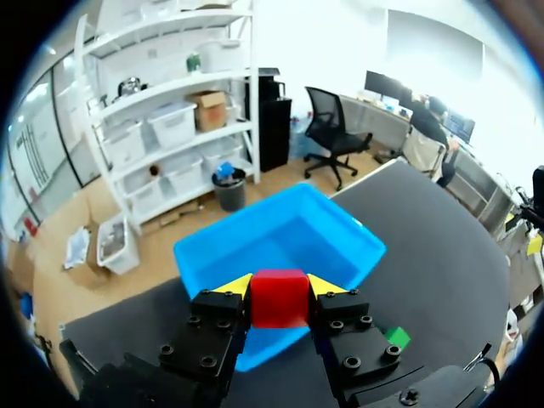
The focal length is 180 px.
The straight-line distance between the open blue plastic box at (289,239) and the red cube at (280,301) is 20 centimeters.
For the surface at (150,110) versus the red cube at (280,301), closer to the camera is the red cube at (280,301).
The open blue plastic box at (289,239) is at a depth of 30 centimeters.
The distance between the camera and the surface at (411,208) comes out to 37 centimeters.
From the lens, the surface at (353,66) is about 187 centimeters away.
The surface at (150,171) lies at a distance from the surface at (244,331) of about 119 centimeters.
